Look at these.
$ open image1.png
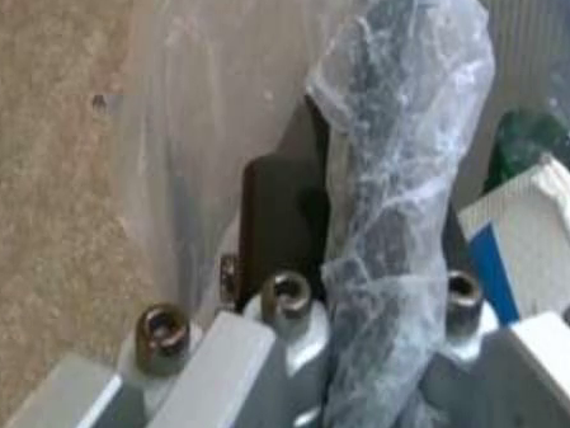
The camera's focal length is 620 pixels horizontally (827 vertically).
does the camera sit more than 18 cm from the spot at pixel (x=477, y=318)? No
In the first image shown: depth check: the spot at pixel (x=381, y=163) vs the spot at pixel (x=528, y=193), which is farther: The spot at pixel (x=528, y=193)
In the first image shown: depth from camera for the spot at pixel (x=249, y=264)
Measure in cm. Approximately 11.0 cm
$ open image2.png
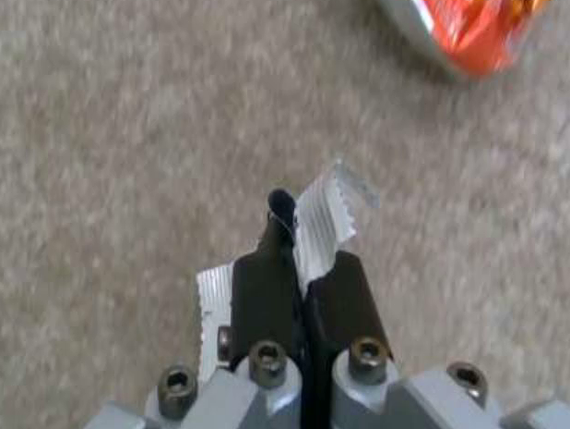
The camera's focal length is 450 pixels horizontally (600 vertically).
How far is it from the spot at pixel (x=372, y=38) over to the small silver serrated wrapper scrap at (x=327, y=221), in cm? Approximately 8.3 cm
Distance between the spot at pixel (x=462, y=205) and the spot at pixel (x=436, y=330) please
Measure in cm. Approximately 3.8 cm
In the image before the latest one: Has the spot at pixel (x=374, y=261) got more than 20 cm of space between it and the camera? No
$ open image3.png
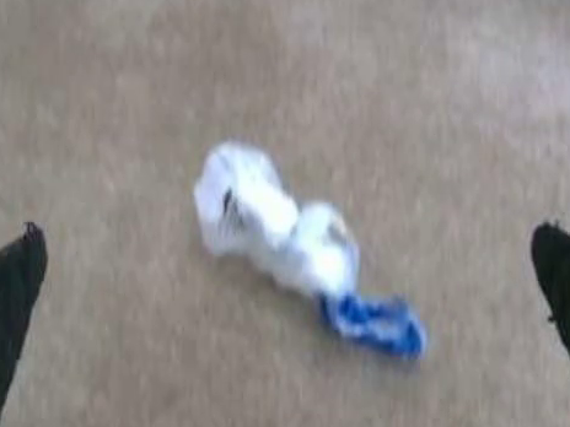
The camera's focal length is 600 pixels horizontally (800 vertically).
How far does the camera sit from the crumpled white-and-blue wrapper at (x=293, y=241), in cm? Approximately 43.3 cm
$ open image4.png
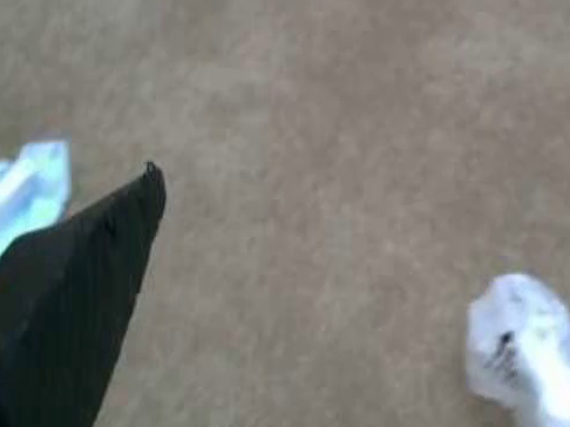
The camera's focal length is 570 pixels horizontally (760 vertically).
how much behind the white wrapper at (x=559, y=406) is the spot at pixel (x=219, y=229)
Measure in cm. Approximately 13.0 cm
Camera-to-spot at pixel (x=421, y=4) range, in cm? Approximately 58.2 cm
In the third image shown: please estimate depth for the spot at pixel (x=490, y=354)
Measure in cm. Approximately 47.4 cm
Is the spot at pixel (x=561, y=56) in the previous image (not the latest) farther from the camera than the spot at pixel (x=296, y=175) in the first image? Yes
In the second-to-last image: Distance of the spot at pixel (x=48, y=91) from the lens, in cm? Approximately 54.0 cm
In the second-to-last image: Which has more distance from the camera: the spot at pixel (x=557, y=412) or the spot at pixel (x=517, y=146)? The spot at pixel (x=517, y=146)
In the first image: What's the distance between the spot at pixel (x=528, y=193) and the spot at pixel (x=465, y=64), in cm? Approximately 7.2 cm
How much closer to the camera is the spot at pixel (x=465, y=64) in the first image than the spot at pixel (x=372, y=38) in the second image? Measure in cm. 8.0 cm
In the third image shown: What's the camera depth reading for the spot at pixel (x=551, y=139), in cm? Approximately 63.3 cm
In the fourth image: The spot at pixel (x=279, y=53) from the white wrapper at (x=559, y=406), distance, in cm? Approximately 34.3 cm
